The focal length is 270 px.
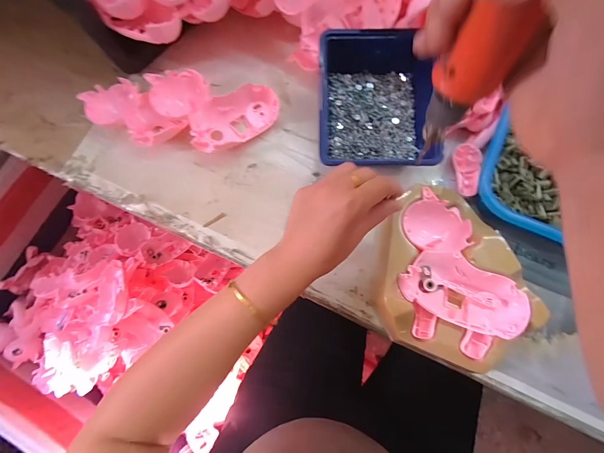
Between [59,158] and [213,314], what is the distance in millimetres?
334

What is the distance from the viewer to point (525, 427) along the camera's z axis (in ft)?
2.885

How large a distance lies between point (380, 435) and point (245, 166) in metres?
0.476

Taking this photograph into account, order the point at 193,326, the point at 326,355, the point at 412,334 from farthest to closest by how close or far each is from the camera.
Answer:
the point at 326,355 → the point at 412,334 → the point at 193,326

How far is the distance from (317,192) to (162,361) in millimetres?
201

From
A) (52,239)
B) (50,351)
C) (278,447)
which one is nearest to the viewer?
(278,447)

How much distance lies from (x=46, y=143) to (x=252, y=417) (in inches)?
19.82

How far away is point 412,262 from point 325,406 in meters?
0.331

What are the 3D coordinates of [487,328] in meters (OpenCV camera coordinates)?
(0.193, 0.106, 0.282)

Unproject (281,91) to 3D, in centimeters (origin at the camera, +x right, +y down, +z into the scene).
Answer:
(-3.0, -20.0, 40.0)

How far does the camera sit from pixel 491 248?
0.288m

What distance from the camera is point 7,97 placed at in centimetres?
38.8

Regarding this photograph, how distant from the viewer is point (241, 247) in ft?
1.142

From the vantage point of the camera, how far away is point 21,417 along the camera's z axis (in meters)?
0.606

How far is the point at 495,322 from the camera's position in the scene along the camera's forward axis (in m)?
0.283

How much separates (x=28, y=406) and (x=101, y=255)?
37.7 centimetres

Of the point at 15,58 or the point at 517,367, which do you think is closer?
the point at 517,367

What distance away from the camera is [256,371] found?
478mm

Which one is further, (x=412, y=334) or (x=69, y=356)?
(x=69, y=356)

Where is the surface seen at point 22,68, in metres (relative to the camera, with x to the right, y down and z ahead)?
(-0.407, -0.229, 0.394)

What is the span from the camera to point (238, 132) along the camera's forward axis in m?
0.374

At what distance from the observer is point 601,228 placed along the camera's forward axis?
12.9cm
